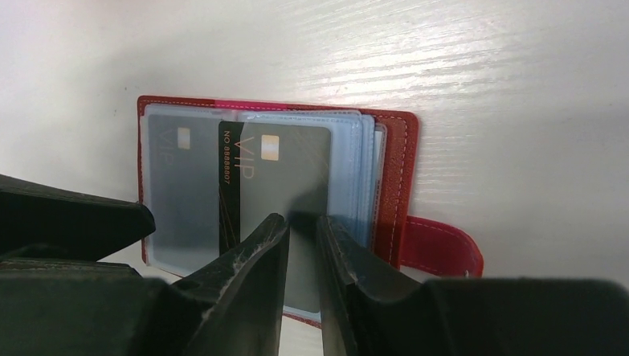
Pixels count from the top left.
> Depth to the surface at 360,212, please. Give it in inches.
5.6 inches.
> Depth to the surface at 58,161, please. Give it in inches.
10.1 inches.
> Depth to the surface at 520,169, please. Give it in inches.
4.8 inches.
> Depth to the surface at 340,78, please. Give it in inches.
5.8 inches.
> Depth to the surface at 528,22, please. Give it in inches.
4.5 inches.
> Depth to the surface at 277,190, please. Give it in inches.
6.2 inches.
